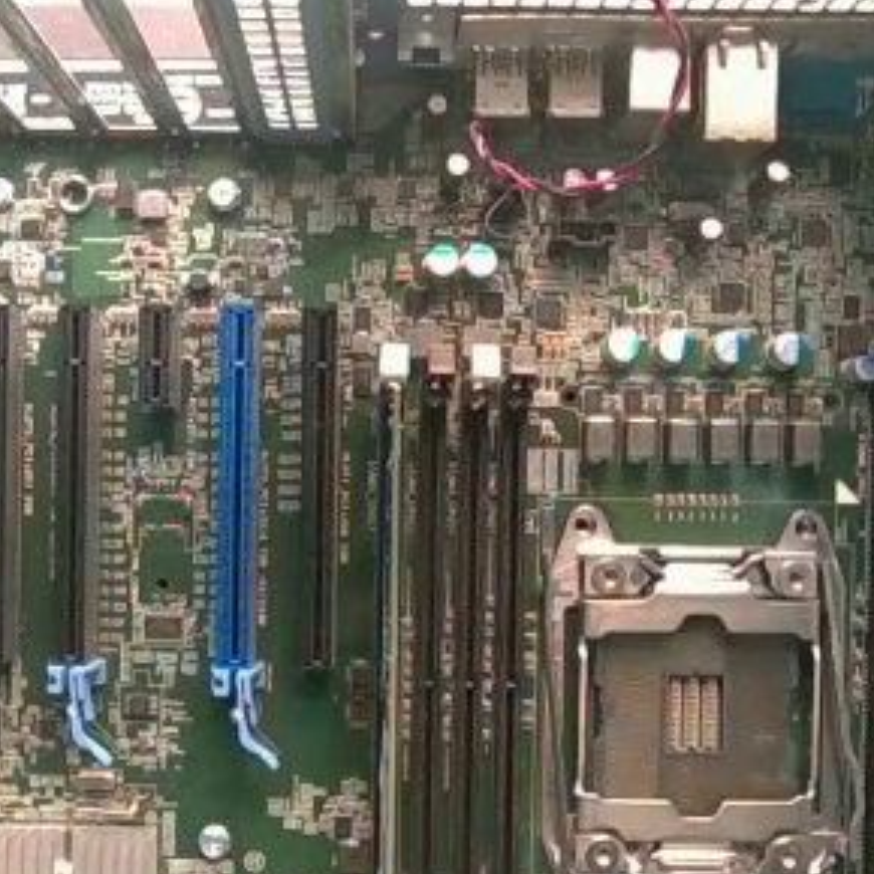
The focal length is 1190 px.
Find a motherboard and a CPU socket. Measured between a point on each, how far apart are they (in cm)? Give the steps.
Motherboard: at (366, 525), depth ≈ 30.4 cm
CPU socket: at (694, 718), depth ≈ 30.0 cm
Offset in the image plane ≈ 9.6 cm
Depth offset = 30.4 − 30.0 = 0.4 cm
Straight-line distance = √(offset in the image plane² + depth offset²) = √(9.6² + 0.4²) = 9.6 cm
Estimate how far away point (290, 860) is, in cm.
30.5
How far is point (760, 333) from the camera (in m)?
0.302
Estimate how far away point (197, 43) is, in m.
0.237
